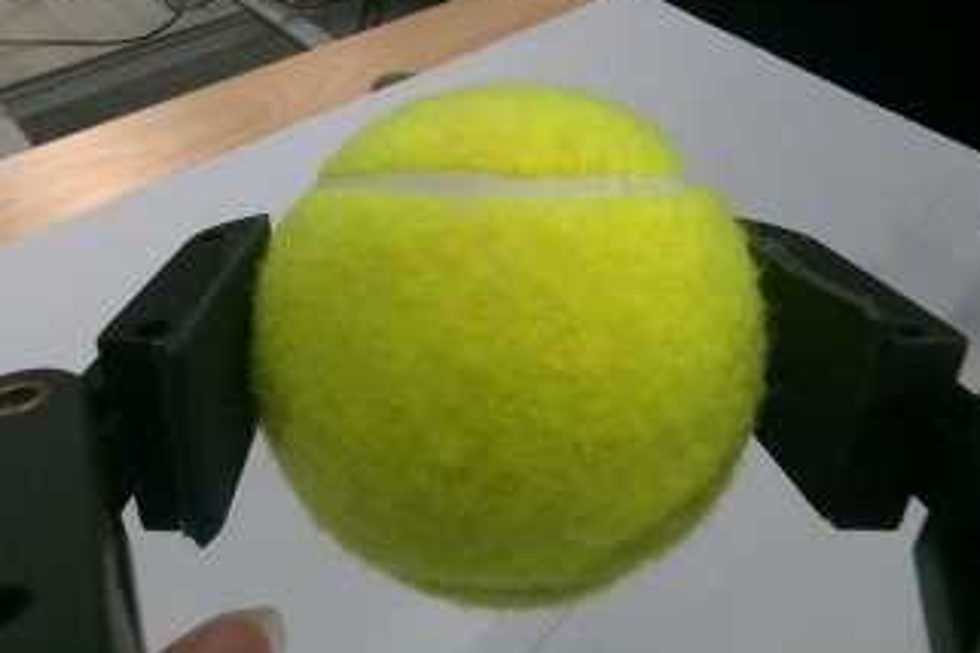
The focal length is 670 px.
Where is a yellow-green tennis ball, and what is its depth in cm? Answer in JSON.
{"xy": [511, 331], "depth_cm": 7.3}
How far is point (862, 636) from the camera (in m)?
0.237
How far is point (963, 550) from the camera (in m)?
0.070
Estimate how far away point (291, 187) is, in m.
0.370
